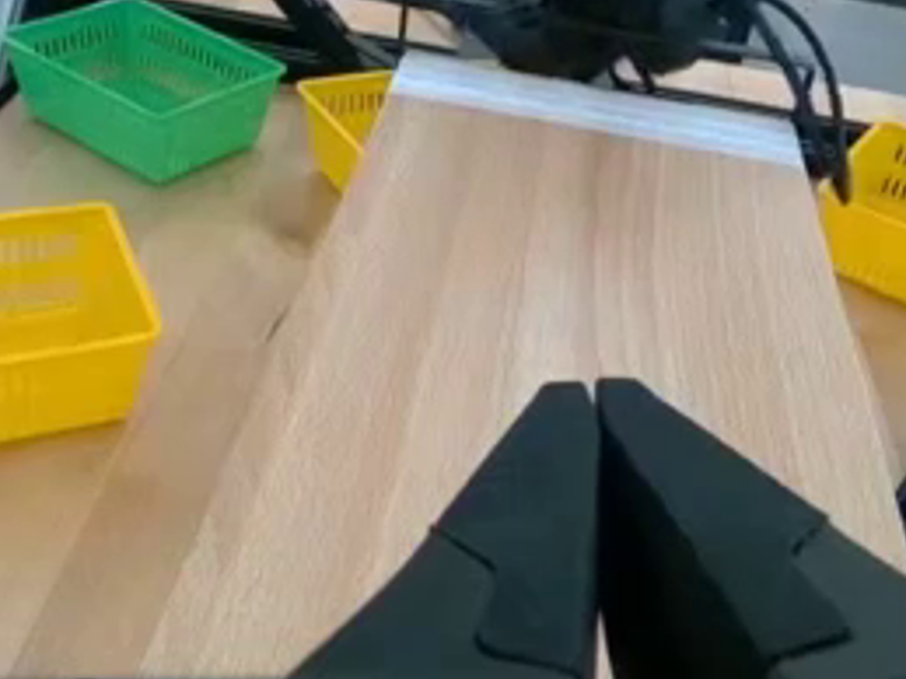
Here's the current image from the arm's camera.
Prompt: In terms of width, is the green basket located at (173,124) smaller than 420 mm?
[A] Yes
[B] No
Response: A

Prompt: camera fixed. does the green basket located at (173,124) move left or right to get centred horizontally?
[A] right
[B] left
Response: A

